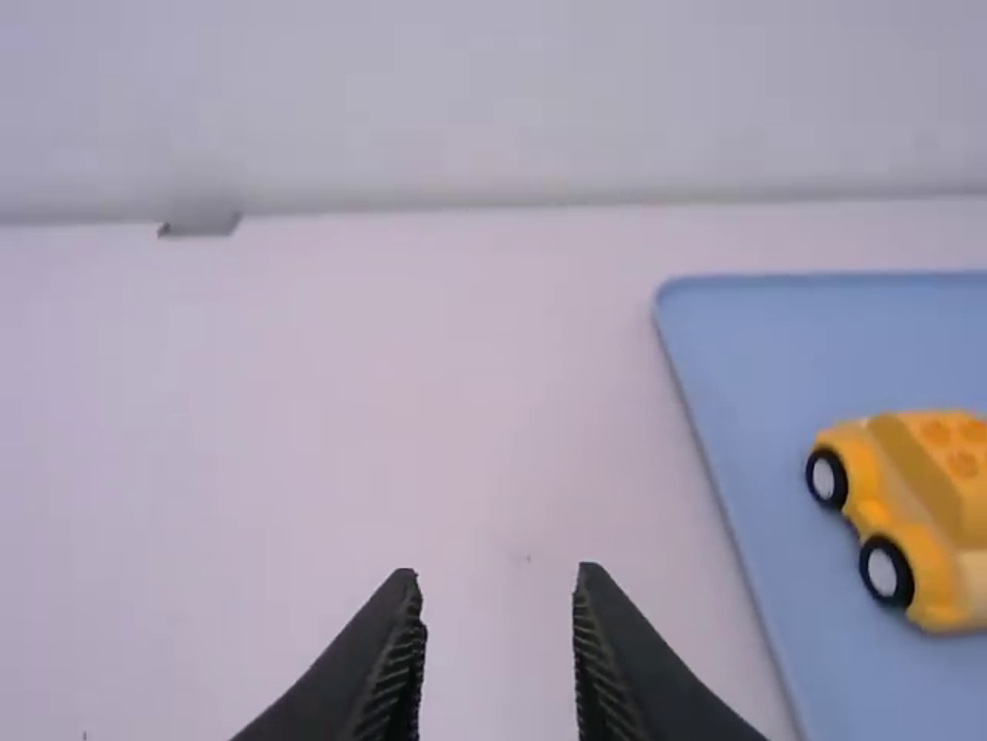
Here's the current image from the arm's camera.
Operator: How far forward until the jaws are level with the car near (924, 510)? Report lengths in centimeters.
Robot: 12.0cm.
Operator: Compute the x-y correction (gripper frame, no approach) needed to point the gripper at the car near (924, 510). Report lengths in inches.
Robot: Right by 6.6in, then down by 3.1in.
